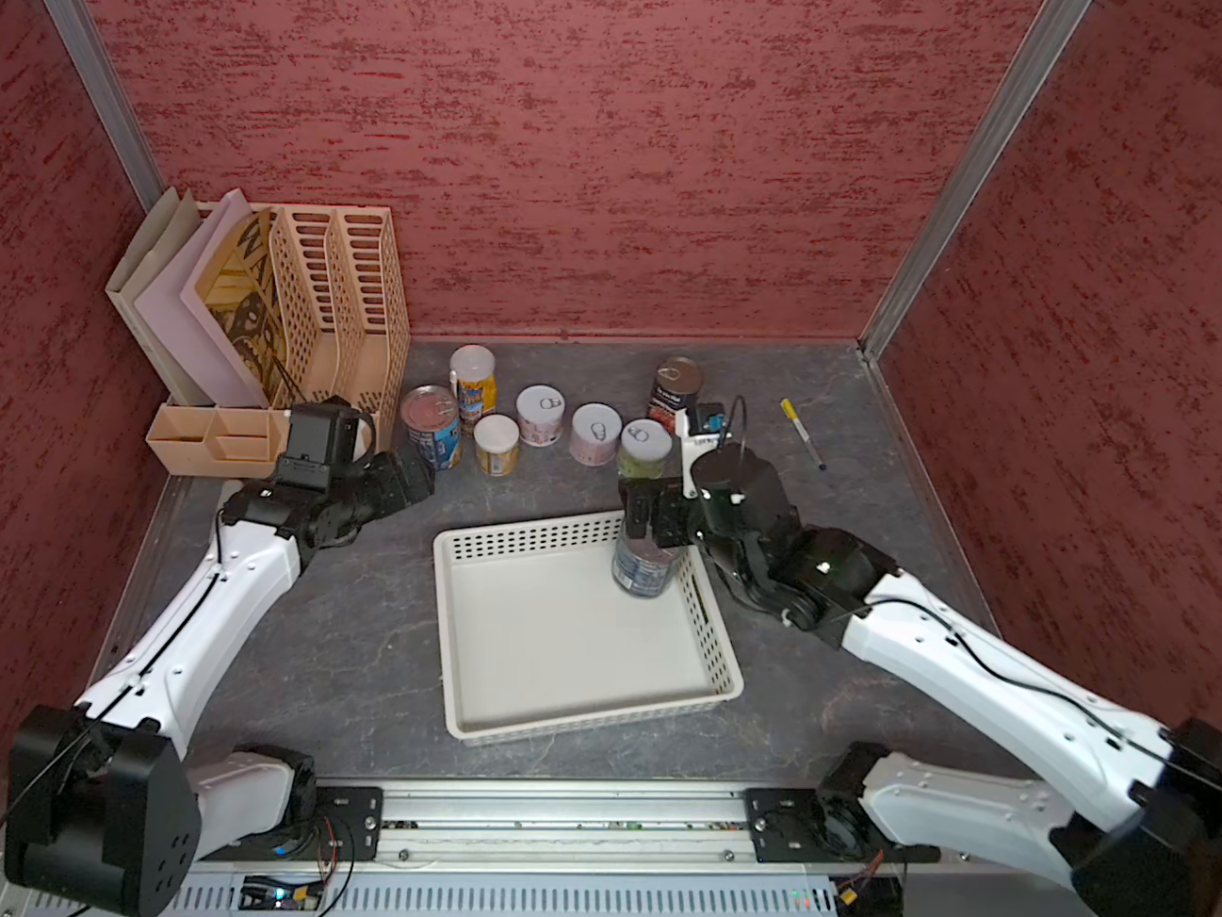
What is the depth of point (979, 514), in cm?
99.3
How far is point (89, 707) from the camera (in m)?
0.423
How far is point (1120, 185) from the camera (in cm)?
76.5
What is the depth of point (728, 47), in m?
0.866
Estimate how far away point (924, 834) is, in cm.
59.3
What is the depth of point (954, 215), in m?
1.037
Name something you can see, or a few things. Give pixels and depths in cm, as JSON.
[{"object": "yellow labelled tall can", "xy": [472, 367], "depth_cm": 101.3}, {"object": "white perforated plastic basket", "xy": [540, 633], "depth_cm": 90.1}, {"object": "brown patterned magazine", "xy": [238, 287], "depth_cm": 98.4}, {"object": "aluminium front rail", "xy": [418, 826], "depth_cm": 76.8}, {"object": "small yellow can white lid", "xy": [496, 436], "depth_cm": 101.3}]
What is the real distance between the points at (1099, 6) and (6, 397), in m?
1.323
